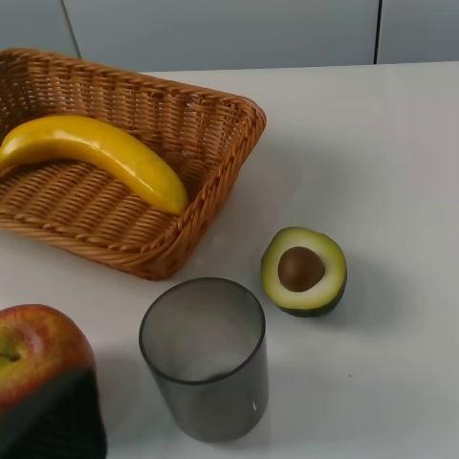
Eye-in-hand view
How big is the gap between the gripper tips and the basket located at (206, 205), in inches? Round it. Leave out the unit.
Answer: 13
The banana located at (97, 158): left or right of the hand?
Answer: left
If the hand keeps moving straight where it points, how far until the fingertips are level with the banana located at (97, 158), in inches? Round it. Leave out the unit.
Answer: 15
